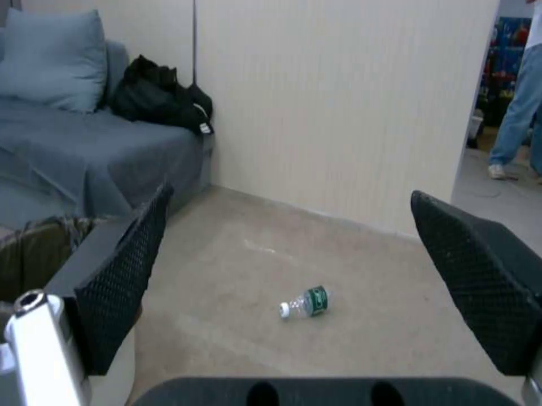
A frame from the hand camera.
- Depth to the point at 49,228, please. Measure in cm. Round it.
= 57
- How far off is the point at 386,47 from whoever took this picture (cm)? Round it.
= 120
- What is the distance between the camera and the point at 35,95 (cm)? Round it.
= 136
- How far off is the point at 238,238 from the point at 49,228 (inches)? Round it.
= 27
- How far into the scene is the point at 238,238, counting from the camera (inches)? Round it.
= 47
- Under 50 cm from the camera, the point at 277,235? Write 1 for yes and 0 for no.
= 0
